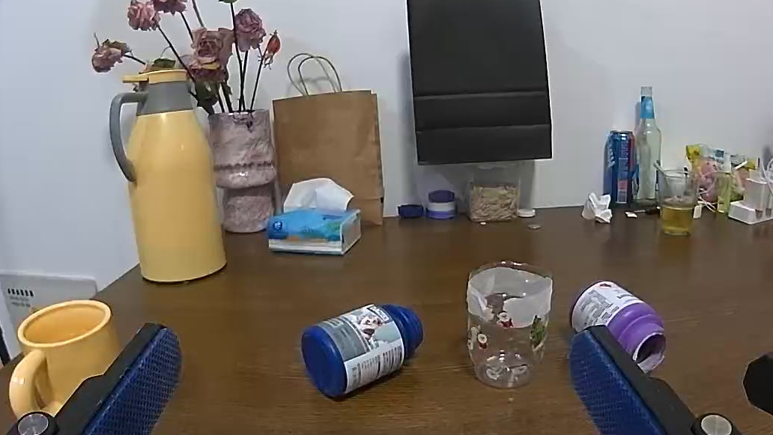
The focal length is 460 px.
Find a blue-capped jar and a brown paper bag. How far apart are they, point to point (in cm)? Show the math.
Blue-capped jar: pixel (366, 344), depth ≈ 35.1 cm
Brown paper bag: pixel (329, 134), depth ≈ 88.5 cm
Gap across the image ≈ 24.7 cm
Depth gap = 88.5 - 35.1 = 53.4 cm
Distance = sqrt(gap across the image^2 + depth gap^2) = sqrt(24.7^2 + 53.4^2) = 58.8 cm
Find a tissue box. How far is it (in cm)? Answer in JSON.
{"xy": [311, 232], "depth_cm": 72.0}
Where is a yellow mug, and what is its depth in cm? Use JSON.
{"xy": [67, 360], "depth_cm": 29.2}
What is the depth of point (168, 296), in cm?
56.9
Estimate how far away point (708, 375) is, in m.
0.306
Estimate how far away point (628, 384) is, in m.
0.080
